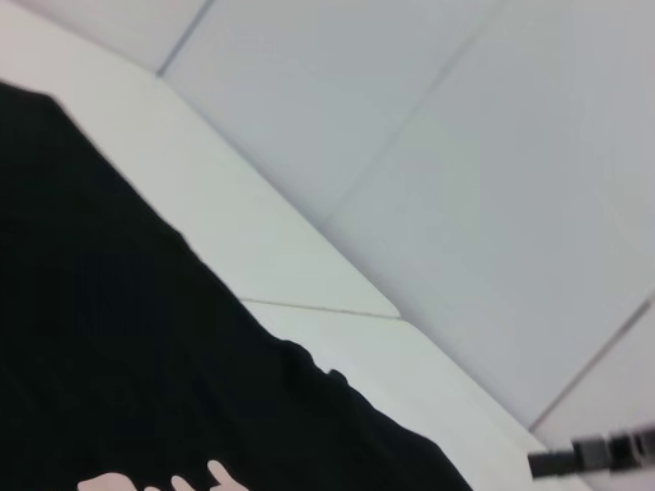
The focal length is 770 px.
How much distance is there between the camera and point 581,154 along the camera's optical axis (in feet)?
2.94

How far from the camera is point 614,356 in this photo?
2.842 feet

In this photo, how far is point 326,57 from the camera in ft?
3.46

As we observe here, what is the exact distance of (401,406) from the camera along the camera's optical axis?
26.95 inches

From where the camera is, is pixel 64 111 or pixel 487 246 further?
pixel 487 246

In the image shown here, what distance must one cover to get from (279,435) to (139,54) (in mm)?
778

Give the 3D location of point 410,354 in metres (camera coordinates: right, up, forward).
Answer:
(0.089, -0.118, 0.840)

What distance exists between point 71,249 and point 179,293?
0.09m

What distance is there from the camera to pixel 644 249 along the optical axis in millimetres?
860

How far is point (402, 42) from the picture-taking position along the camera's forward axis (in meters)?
1.01

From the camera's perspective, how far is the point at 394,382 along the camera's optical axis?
727mm

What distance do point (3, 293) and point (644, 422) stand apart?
27.08 inches

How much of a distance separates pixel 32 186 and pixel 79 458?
0.865 ft

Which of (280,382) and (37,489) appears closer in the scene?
(37,489)

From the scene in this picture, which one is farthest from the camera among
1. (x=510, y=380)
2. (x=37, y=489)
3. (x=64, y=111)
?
(x=510, y=380)

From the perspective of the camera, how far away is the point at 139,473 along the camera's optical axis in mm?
369

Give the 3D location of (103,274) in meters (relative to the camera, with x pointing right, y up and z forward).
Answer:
(-0.149, -0.019, 0.514)

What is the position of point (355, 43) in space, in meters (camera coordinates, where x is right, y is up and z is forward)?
(0.037, 0.270, 1.036)

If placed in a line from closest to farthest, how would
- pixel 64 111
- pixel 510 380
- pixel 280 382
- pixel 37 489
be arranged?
pixel 37 489 < pixel 280 382 < pixel 64 111 < pixel 510 380

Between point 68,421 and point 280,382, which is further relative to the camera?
point 280,382

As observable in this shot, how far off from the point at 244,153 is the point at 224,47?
0.16 metres

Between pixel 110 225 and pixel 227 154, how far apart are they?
0.48 meters

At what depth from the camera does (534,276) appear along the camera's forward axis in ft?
2.99
